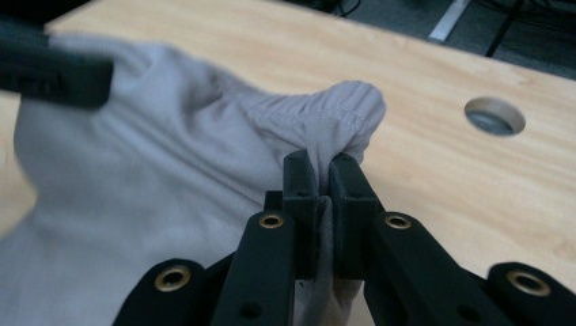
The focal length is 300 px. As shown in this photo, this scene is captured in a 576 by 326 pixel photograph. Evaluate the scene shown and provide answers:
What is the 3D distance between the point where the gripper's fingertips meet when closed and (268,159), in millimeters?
22

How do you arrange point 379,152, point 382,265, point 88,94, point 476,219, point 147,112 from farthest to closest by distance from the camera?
point 379,152
point 476,219
point 147,112
point 88,94
point 382,265

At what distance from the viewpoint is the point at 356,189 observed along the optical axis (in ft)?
0.266

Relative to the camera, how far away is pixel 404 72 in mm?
301

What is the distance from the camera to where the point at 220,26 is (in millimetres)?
369

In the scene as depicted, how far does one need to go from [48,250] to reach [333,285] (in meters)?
0.204

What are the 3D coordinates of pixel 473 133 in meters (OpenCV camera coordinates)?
(0.160, -0.026, 0.252)

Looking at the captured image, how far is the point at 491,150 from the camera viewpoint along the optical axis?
0.241 meters

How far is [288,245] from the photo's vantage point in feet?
0.210

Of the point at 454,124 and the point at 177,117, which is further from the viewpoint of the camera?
the point at 454,124

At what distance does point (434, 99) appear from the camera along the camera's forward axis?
27.7 cm

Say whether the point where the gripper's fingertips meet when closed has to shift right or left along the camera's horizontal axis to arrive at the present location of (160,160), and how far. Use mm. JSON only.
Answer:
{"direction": "left", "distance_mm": 69}

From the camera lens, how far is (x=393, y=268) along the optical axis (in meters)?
0.061

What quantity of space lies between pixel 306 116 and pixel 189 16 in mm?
346

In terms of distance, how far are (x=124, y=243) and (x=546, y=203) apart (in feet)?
0.951

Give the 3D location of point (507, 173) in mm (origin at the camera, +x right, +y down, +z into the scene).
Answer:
(172, 7, 228)

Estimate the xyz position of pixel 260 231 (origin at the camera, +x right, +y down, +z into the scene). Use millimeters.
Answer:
(-6, 16, 68)

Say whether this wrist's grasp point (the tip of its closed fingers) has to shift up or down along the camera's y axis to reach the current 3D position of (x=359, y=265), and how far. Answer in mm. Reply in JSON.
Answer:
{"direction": "down", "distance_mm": 20}

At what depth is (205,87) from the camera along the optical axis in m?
0.146

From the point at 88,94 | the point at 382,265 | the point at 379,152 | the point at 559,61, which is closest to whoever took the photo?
the point at 382,265

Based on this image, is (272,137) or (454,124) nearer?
(272,137)

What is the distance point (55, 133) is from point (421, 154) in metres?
0.244

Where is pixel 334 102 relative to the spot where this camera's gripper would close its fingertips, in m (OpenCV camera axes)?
(0.011, -0.033, 0.008)

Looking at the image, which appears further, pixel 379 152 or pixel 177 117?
pixel 379 152

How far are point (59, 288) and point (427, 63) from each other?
36.5 cm

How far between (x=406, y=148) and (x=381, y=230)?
0.640ft

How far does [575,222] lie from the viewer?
0.204 metres
